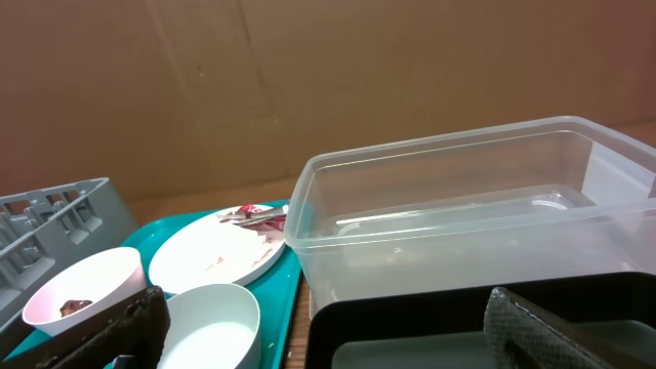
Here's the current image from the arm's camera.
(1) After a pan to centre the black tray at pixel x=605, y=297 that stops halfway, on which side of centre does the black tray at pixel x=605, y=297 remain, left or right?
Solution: right
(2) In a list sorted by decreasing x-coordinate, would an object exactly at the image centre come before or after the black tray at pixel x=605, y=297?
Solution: after
